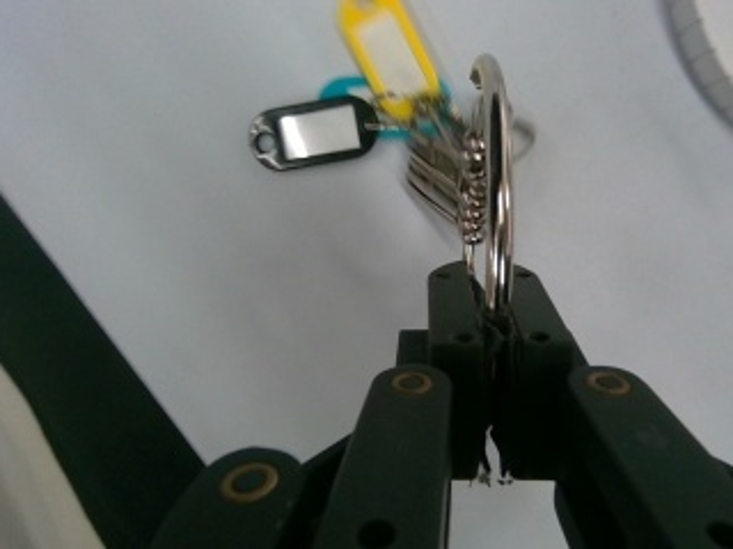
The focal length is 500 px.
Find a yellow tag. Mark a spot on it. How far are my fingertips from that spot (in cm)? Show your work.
Where the fingertips would meet: pixel (476, 303), depth ≈ 11.2 cm
Yellow tag: pixel (381, 37), depth ≈ 17.1 cm
Ahead = object depth − fingertip depth = 17.1 − 11.2 = 5.9 cm
Right of the fingertips ≈ -2.8 cm
Down from the fingertips ≈ -8.8 cm
Distance = √(ahead² + right² + down²) = √(5.9² + (-2.8)² + (-8.8)²) = 11.0 cm
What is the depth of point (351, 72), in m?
0.174
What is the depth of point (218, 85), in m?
0.178
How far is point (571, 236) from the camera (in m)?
0.182
